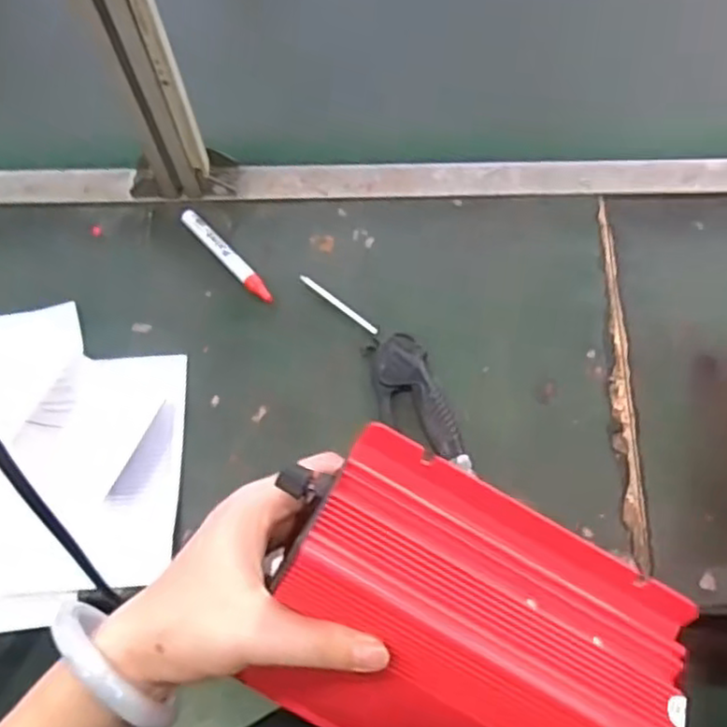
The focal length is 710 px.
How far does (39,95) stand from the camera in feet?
4.057

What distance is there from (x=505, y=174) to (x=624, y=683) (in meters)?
0.538

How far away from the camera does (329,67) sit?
39.44 inches

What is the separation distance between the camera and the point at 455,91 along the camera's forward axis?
109.1 centimetres

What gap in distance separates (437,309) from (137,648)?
443 mm

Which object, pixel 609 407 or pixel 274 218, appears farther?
pixel 274 218

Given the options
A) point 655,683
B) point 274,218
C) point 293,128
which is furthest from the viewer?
point 293,128

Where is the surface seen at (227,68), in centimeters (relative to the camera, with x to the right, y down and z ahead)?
(-17.6, -38.1, 92.2)

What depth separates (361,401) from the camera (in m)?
0.648

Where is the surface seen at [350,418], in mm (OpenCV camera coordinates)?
(-11, 50, 648)

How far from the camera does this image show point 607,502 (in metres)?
0.617

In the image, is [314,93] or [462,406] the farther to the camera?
[314,93]

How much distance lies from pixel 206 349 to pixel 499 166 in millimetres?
348

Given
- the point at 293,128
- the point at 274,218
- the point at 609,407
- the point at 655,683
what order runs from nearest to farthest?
the point at 655,683, the point at 609,407, the point at 274,218, the point at 293,128

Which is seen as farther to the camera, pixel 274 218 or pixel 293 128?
pixel 293 128

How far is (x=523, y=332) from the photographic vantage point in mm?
667

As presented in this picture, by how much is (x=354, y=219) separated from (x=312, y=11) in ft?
1.358

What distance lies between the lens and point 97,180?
75.8cm

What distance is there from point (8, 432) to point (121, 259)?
0.690 feet

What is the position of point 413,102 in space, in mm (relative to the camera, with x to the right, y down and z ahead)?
(75, -394, 1076)

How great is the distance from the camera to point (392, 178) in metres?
0.733

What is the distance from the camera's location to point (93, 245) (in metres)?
0.732

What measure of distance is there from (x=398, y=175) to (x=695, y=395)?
357 mm
